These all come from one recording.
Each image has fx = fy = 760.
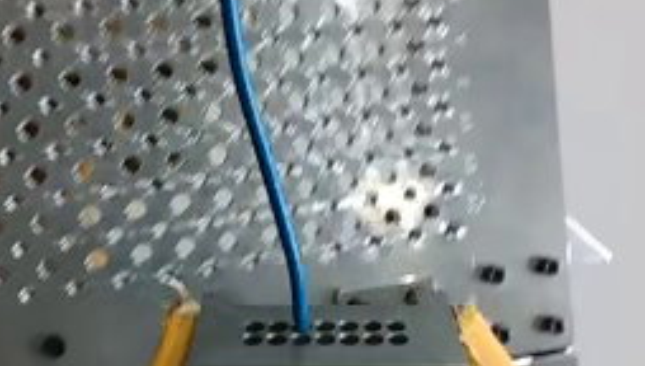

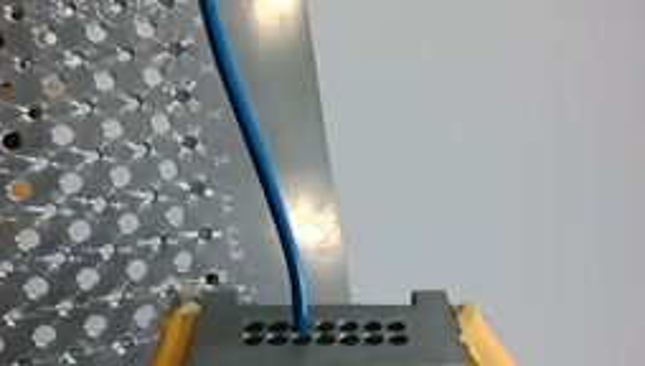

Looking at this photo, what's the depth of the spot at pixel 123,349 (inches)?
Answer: 12.5
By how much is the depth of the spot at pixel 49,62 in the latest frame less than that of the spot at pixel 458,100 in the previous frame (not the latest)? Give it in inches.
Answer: 2.6
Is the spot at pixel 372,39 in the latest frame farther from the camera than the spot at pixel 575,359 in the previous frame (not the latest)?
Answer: yes
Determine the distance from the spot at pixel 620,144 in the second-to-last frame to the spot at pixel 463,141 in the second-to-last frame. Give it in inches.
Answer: 4.0
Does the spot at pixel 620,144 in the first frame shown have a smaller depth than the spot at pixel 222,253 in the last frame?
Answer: no
